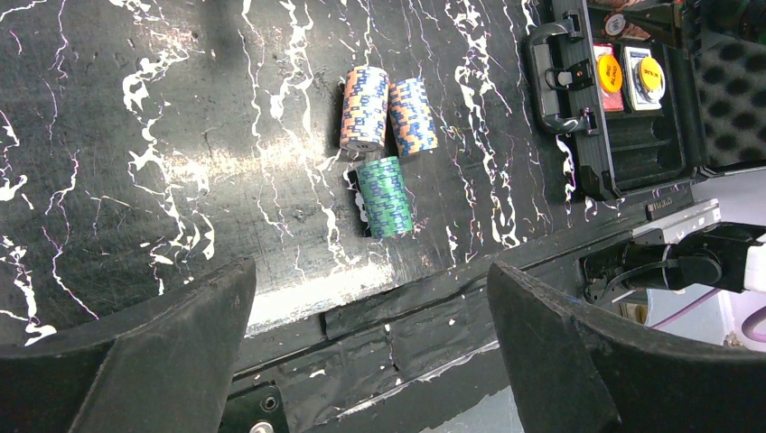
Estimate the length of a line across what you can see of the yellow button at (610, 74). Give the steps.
Actual size ≈ 5.0 cm
Endpoints: (606, 54), (614, 92)
Size in the image = √((614 - 606)² + (92 - 54)²) = 39 px
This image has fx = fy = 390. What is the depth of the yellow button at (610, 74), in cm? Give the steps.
Distance from the camera = focal length · actual size / size in the image = 390 · 5.0 / 39 = 50.0 cm
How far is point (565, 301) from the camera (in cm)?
9.9
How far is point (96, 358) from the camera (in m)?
0.065
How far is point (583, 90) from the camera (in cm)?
48.3
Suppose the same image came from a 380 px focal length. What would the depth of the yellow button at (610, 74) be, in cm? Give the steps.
Distance from the camera = focal length · actual size / size in the image = 380 · 5.0 / 39 = 48.7 cm
